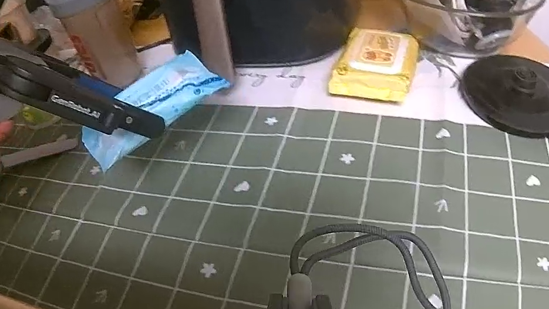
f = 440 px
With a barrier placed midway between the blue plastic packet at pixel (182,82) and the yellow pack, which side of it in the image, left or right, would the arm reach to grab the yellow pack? right
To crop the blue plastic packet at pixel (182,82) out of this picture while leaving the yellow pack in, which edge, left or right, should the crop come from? left
